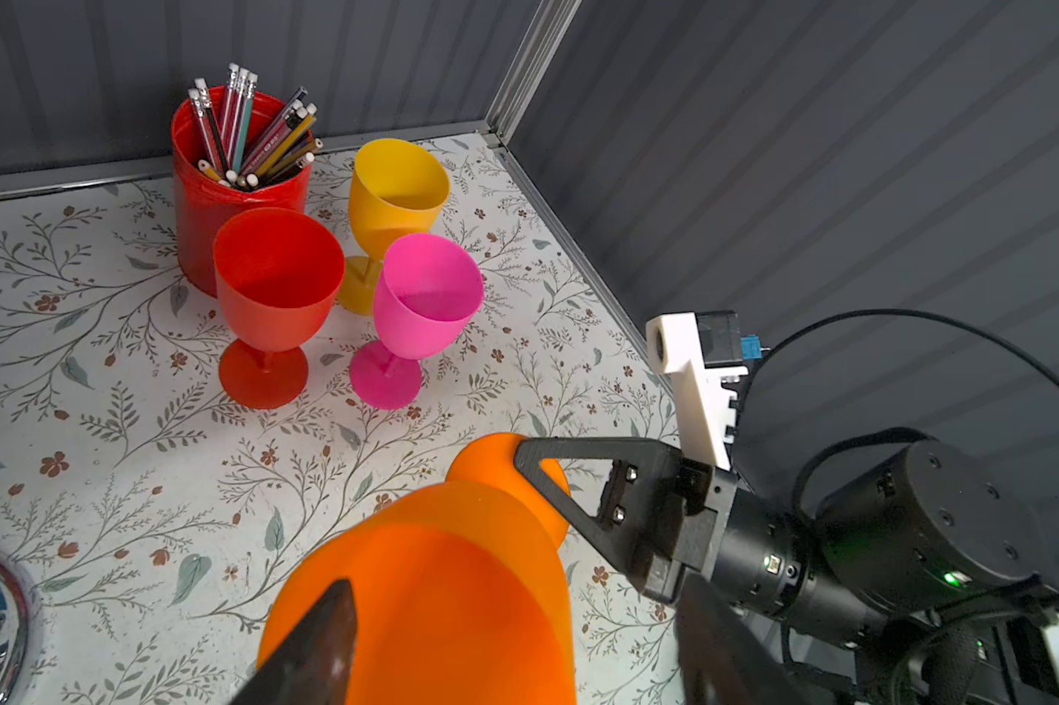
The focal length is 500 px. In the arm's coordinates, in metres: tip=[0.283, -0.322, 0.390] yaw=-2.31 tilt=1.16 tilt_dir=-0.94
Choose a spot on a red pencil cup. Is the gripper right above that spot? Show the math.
Red pencil cup: pixel (206, 204)
Where the gripper would land: (289, 698)
Offset right in the picture: about -0.148 m
Offset up in the picture: about 0.287 m
Picture right, in the arm's axes = (cos(yaw), sin(yaw)) = (cos(-2.31), sin(-2.31)) = (-0.674, -0.739)
Picture up, in the arm's axes = (-sin(yaw), cos(yaw)) = (0.739, -0.674)
Move = offset right * picture right + offset up * picture up = -0.148 * (-0.674, -0.739) + 0.287 * (0.739, -0.674) = (0.312, -0.084) m
New position = tip + move = (0.283, -0.322) + (0.312, -0.084) = (0.595, -0.406) m
Length of the move = sqrt(0.312^2 + (-0.084)^2) = 0.323 m
Lined up (within 0.02 m)? 0.323 >= 0.02, so no
